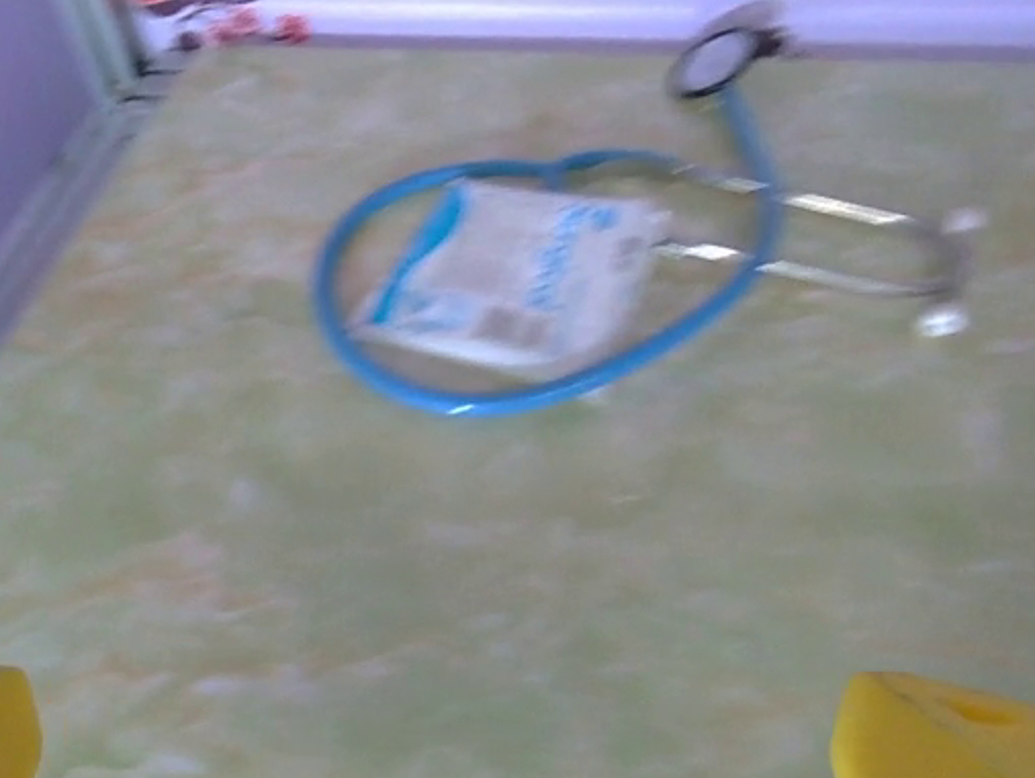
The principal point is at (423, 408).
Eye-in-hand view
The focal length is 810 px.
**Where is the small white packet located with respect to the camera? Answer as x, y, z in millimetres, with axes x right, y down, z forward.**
[40, -53, 336]

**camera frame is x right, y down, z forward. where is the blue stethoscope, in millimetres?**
[151, -180, 426]

